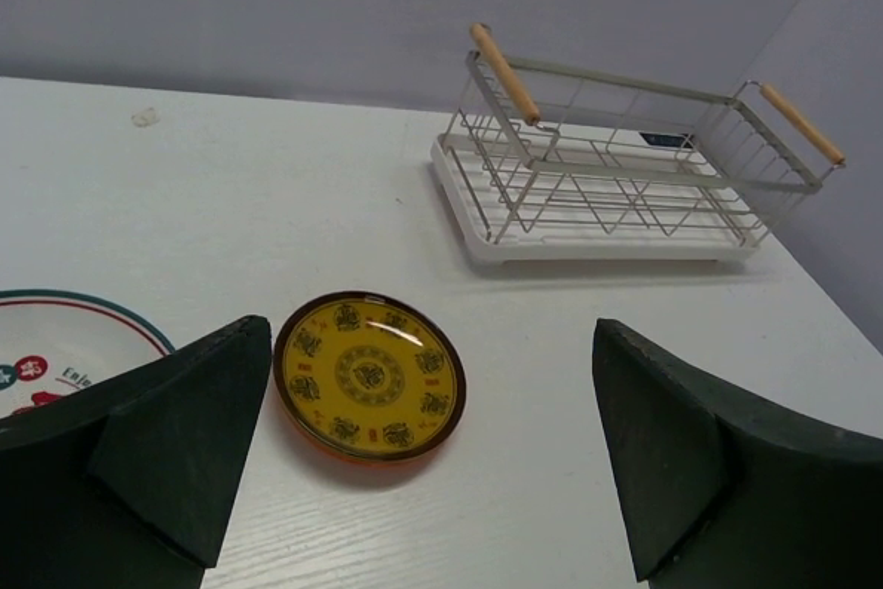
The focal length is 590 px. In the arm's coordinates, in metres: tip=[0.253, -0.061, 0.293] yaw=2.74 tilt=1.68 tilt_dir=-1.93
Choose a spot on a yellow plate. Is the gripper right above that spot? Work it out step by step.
Yellow plate: pixel (368, 374)
Spot straight below the gripper: below the picture
Offset right in the picture ≈ 0.032 m
Offset up in the picture ≈ 0.169 m
Picture right, in the arm's axes = (cos(yaw), sin(yaw)) = (cos(2.74), sin(2.74)) = (-0.920, 0.391)
Picture up, in the arm's axes = (-sin(yaw), cos(yaw)) = (-0.391, -0.920)
Move = offset right × picture right + offset up × picture up = 0.032 × (-0.920, 0.391) + 0.169 × (-0.391, -0.920) = (-0.096, -0.143) m
New position = tip + move = (0.253, -0.061) + (-0.096, -0.143) = (0.157, -0.204) m
Length of the move = √((-0.096)² + (-0.143)²) = 0.172 m
Lined up (within 0.02 m)? 0.172 ≥ 0.02, so no
